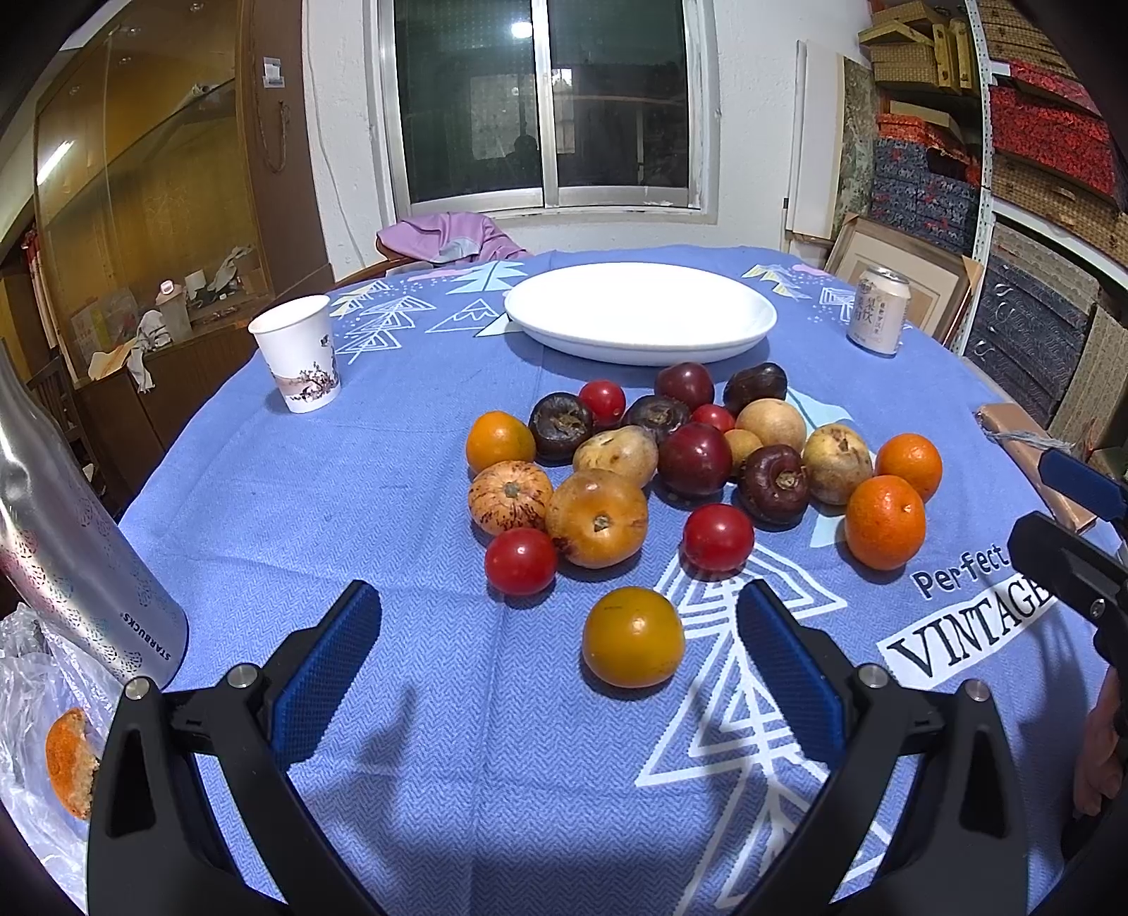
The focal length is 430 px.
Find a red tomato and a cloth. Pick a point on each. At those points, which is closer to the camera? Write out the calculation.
Red tomato: pixel (522, 554), depth ≈ 17.2 cm
Cloth: pixel (436, 237), depth ≈ 105.9 cm
Comparison: 17.2 < 105.9
Closer to the camera: red tomato
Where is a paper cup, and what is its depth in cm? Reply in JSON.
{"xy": [295, 332], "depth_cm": 27.7}
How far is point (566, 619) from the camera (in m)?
0.175
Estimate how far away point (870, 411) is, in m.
0.286
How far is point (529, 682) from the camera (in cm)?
15.3
